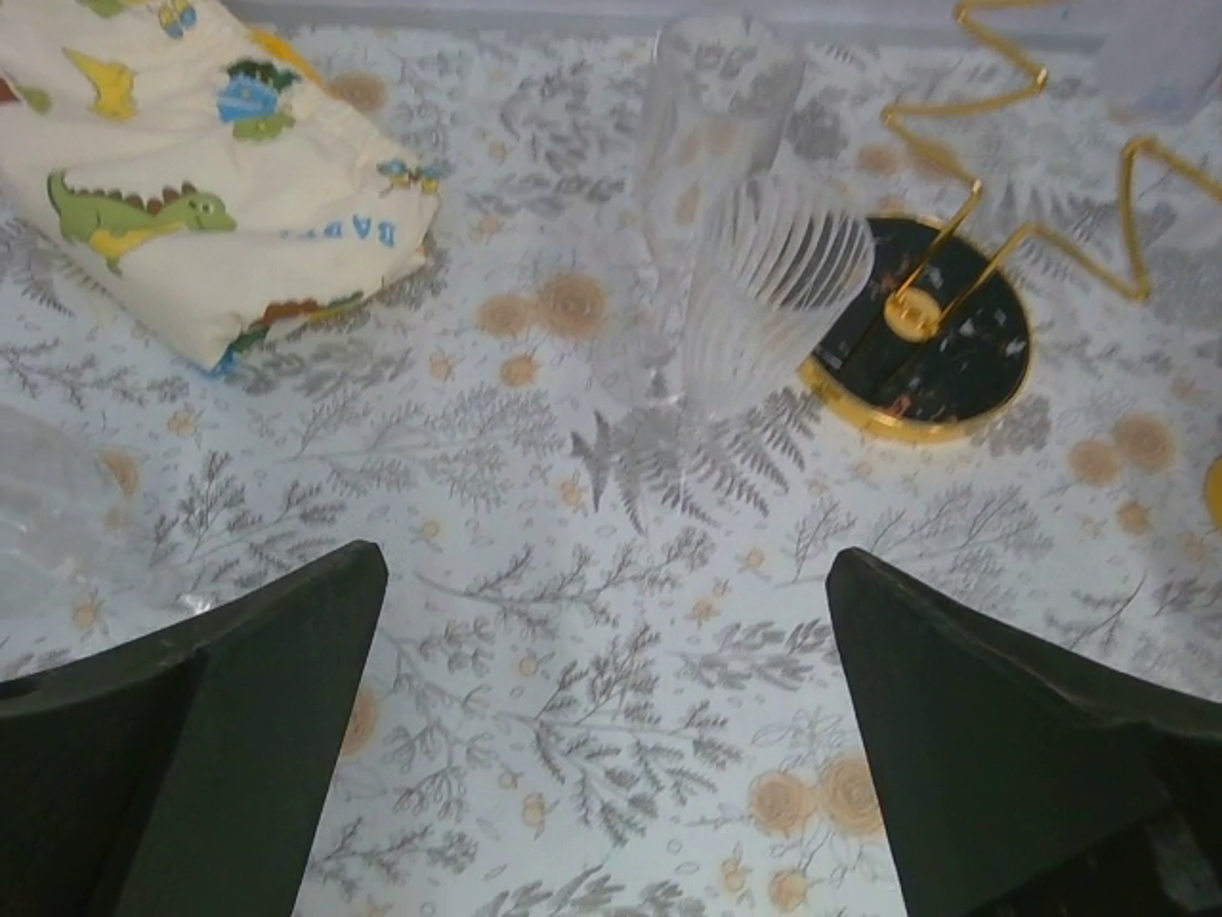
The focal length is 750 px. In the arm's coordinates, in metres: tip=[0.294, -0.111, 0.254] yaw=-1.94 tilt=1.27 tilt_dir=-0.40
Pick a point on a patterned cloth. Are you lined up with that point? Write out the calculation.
Patterned cloth: pixel (604, 715)
Going straight down, the gripper lands at: (556, 691)
Offset right in the image ≈ 0.025 m
Offset up in the image ≈ -0.012 m
Image right, in the arm's axes = (cos(yaw), sin(yaw)) = (cos(-1.94), sin(-1.94)) = (-0.361, -0.933)
Image up, in the arm's axes = (-sin(yaw), cos(yaw)) = (0.933, -0.361)
Move = offset right × image right + offset up × image up = 0.025 × (-0.361, -0.933) + (-0.012) × (0.933, -0.361) = (-0.020, -0.019) m
New position = tip + move = (0.294, -0.111) + (-0.020, -0.019) = (0.274, -0.130) m
Distance to move = √((-0.020)² + (-0.019)²) = 0.028 m
Lined up (within 0.02 m)? 0.028 ≥ 0.02, so no
